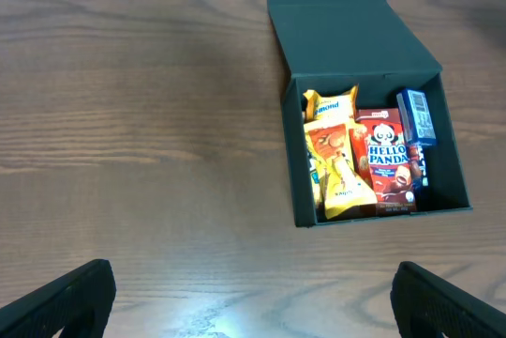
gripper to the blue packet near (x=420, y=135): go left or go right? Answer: right
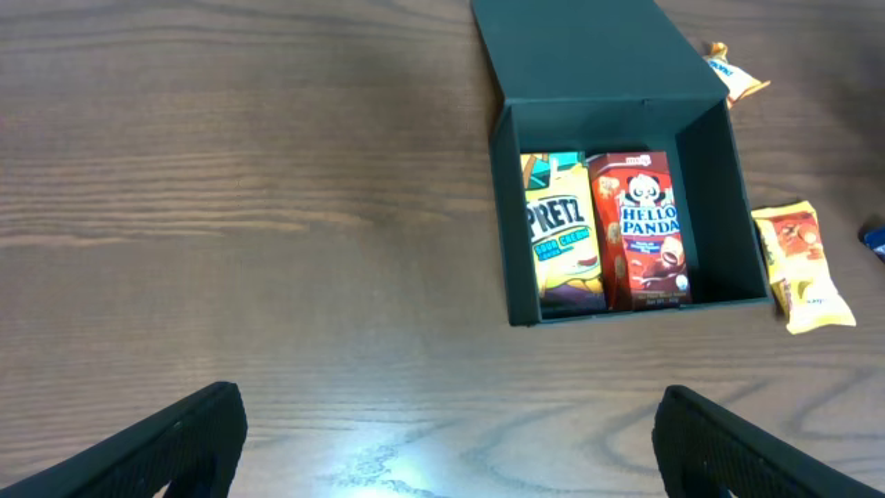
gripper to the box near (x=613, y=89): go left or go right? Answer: right
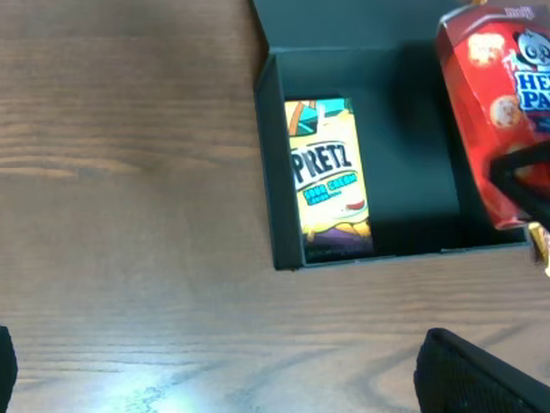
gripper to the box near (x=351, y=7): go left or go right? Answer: right
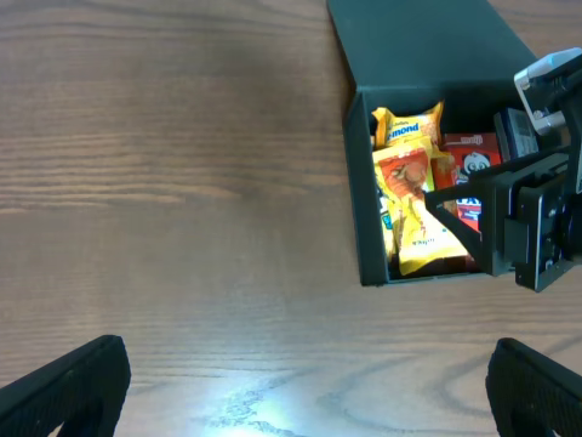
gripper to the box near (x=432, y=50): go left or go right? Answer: right
